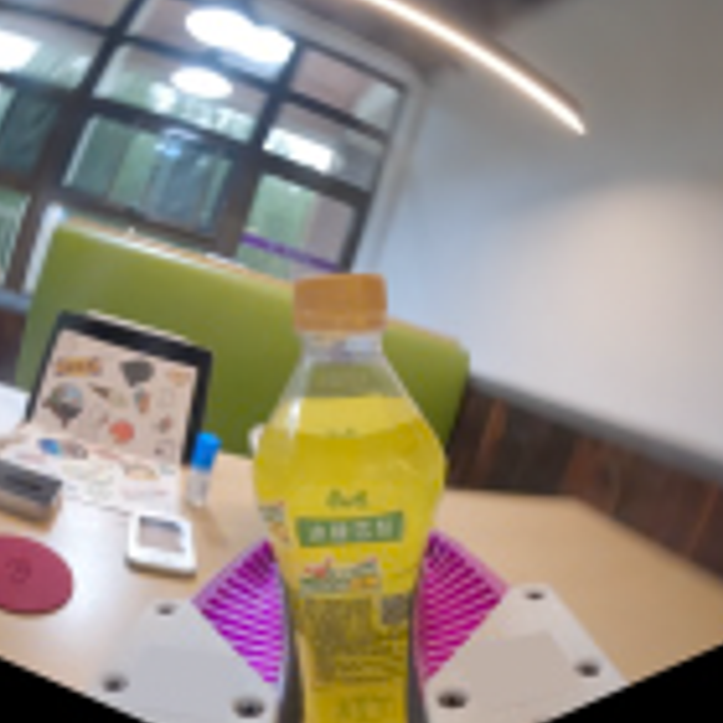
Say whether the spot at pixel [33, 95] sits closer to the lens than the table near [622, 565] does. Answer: No
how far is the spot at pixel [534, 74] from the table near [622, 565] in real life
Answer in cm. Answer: 122.1 centimeters or so.
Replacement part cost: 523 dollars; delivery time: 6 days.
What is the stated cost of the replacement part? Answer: 523 dollars
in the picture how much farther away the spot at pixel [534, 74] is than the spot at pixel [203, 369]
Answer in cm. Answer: The spot at pixel [534, 74] is farther by 38.6 centimeters.
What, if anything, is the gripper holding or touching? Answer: The gripper is holding a clear plastic bottle of yellow liquid with an orange cap.
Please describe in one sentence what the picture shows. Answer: A gripper with purple fingers holds a bottle of yellow drink in front of a wooden table with assorted small items, a green seat back and a windowed partition.
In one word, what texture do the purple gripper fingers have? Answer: Ribbed
